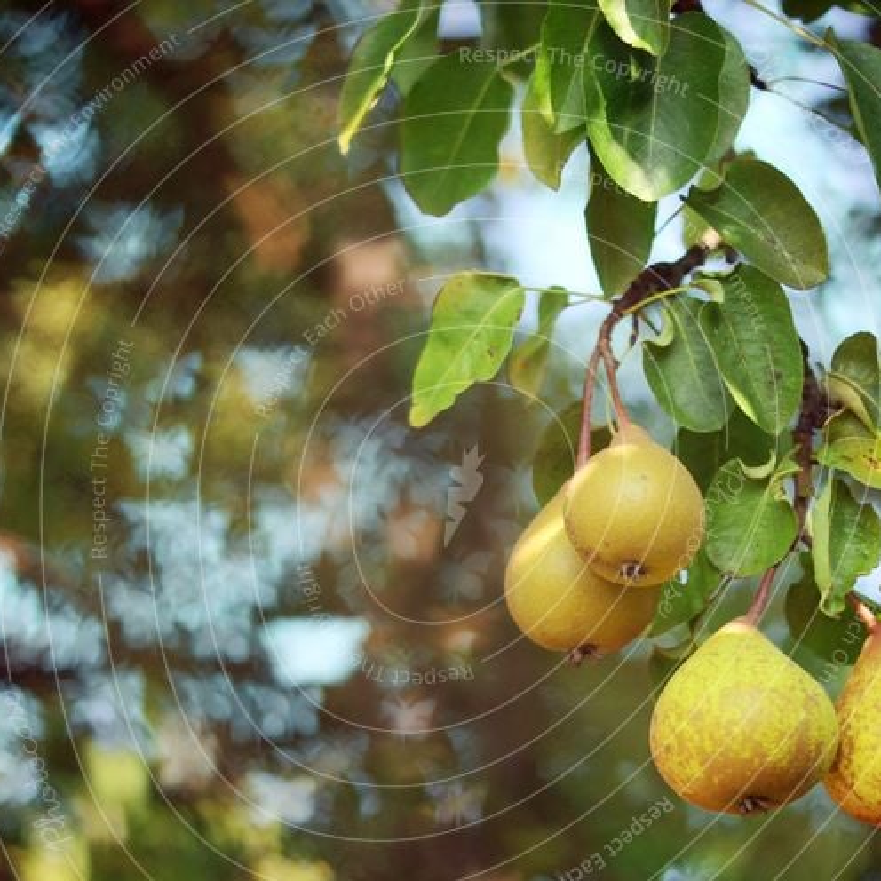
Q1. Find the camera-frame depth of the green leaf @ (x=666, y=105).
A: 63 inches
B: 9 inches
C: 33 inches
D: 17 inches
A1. C

